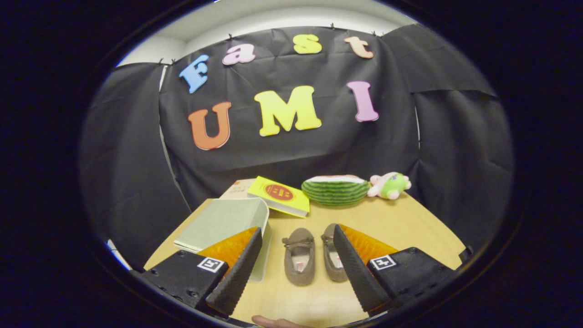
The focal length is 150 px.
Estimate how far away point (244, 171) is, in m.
0.866
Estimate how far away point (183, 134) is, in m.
0.800
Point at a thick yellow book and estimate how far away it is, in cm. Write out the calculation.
Location: (286, 198)
Opposite edges: (249, 186), (309, 207)
Size in pixels = sqrt((309 - 249)**2 + (207 - 186)**2) = 64 px
True size ~ 27.0 cm
Depth = focal length * true size / size in pixels = 150 * 27.0 / 64 = 63.3 cm
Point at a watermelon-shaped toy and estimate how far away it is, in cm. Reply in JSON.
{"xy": [333, 190], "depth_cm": 55.8}
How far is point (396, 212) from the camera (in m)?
0.469
